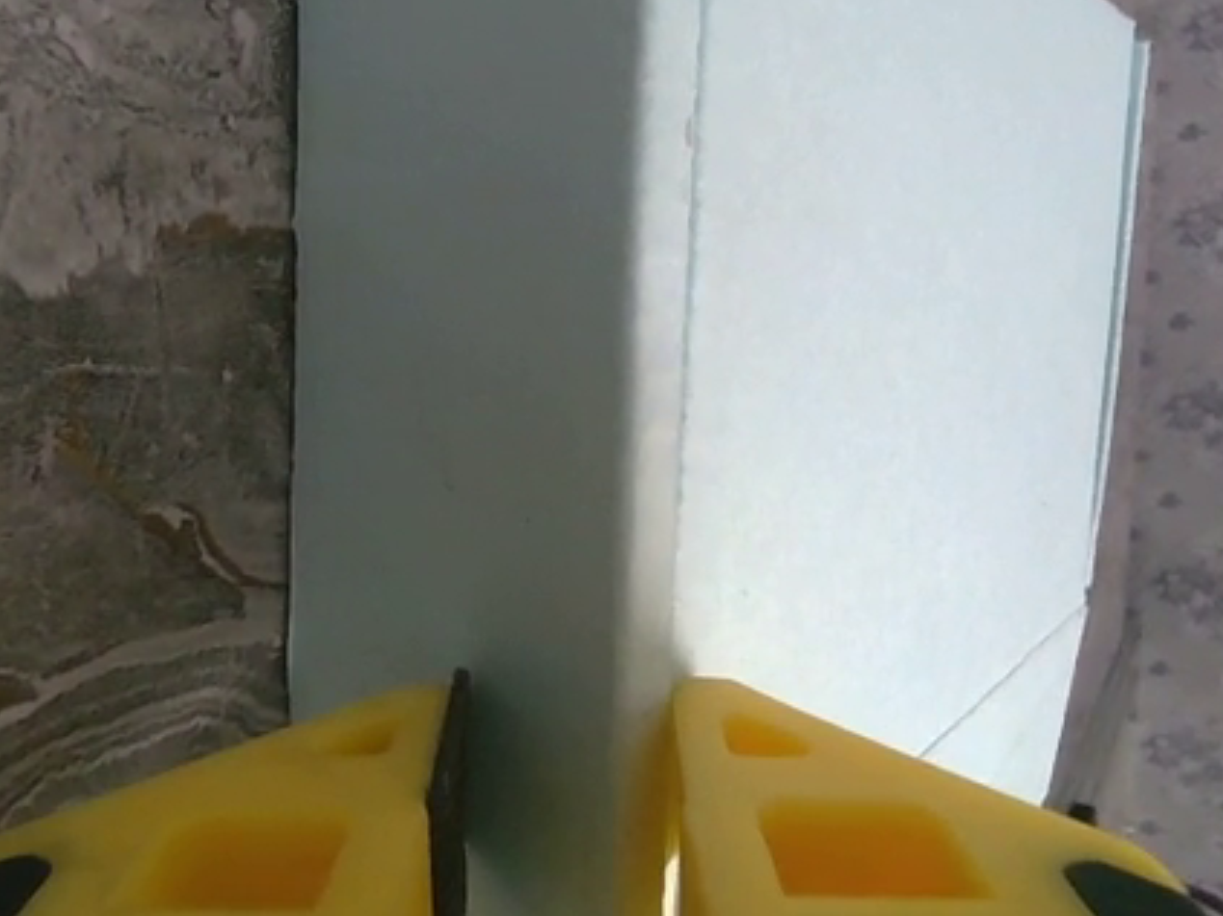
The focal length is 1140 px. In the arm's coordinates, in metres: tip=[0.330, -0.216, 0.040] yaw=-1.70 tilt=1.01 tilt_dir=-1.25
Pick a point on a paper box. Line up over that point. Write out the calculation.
Paper box: pixel (897, 264)
Where the gripper would land: (323, 678)
Error right in the image ≈ 0.040 m
Error up in the image ≈ 0.039 m
Image right, in the arm's axes = (cos(yaw), sin(yaw)) = (cos(-1.70), sin(-1.70)) = (-0.129, -0.992)
Image up, in the arm's axes = (-sin(yaw), cos(yaw)) = (0.992, -0.129)
Move = error right × image right + error up × image up = 0.040 × (-0.129, -0.992) + 0.039 × (0.992, -0.129) = (0.034, -0.045) m
Target = tip + move = (0.330, -0.216) + (0.034, -0.045) = (0.364, -0.261) m
Length of the move = √(0.034² + (-0.045)²) = 0.056 m
Lined up already (within 0.02 m)? 0.056 ≥ 0.02, so no
